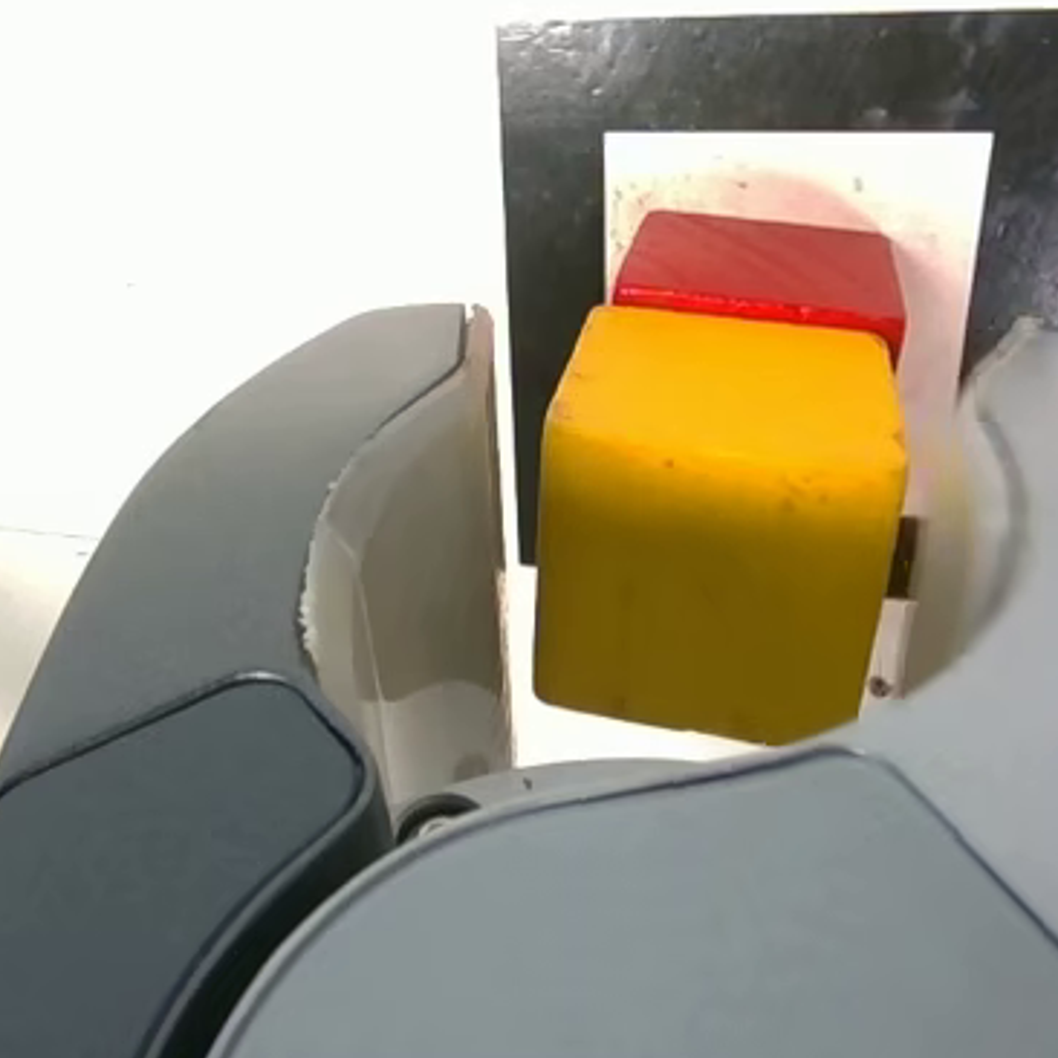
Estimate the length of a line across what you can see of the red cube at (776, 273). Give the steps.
True span ≈ 4.0 cm
Opposite edges: (631, 247), (904, 296)
Span in pixels = sqrt((904 - 631)^2 + (296 - 247)^2) = 277 px
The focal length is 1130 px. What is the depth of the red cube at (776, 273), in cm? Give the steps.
Depth = focal length * true span / span in pixels = 1130 * 4.0 / 277 = 16.3 cm
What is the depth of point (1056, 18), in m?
0.167
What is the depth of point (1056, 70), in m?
0.170
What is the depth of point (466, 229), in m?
0.204
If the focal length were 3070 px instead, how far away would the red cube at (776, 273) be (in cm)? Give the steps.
Depth = focal length * true span / span in pixels = 3070 * 4.0 / 277 = 44.3 cm
